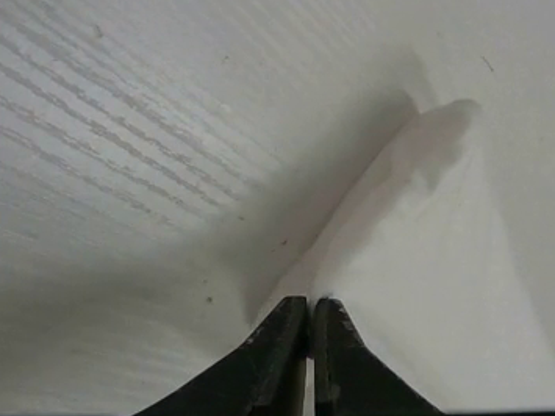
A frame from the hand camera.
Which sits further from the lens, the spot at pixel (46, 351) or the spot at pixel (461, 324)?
Of the spot at pixel (461, 324) and the spot at pixel (46, 351), the camera is farther from the spot at pixel (461, 324).

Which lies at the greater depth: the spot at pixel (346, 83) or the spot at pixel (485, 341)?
Of the two, the spot at pixel (346, 83) and the spot at pixel (485, 341), the farther is the spot at pixel (485, 341).

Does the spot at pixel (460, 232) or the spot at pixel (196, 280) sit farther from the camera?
Comparing the spot at pixel (460, 232) with the spot at pixel (196, 280), the object at greater depth is the spot at pixel (460, 232).

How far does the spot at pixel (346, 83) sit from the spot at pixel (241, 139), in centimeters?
The direct distance between the spot at pixel (241, 139) and the spot at pixel (346, 83) works out to 4.2 cm.

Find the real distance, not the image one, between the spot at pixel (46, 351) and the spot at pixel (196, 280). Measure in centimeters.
The distance of the spot at pixel (46, 351) from the spot at pixel (196, 280) is about 4.1 cm.

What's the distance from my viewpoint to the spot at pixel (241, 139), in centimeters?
The z-distance from the camera to the spot at pixel (241, 139) is 16.6 cm.

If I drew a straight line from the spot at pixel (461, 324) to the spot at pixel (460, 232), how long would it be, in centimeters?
distance from the spot at pixel (461, 324) to the spot at pixel (460, 232) is roughly 4.0 cm

